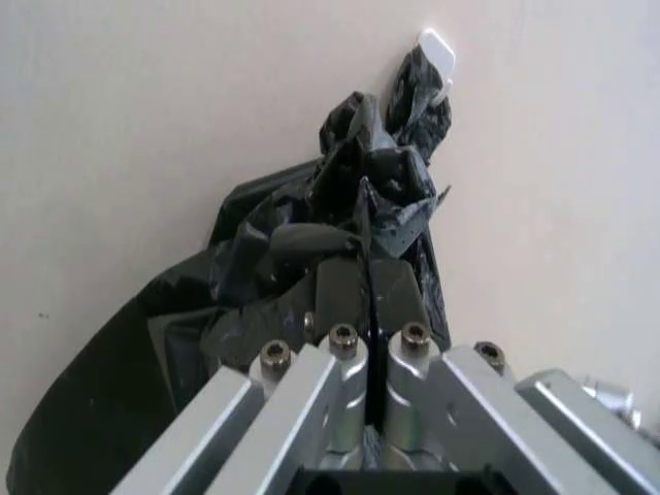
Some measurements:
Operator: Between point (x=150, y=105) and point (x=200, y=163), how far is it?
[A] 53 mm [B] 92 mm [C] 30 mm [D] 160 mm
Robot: [A] 53 mm
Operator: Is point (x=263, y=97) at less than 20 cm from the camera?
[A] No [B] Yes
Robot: [A] No
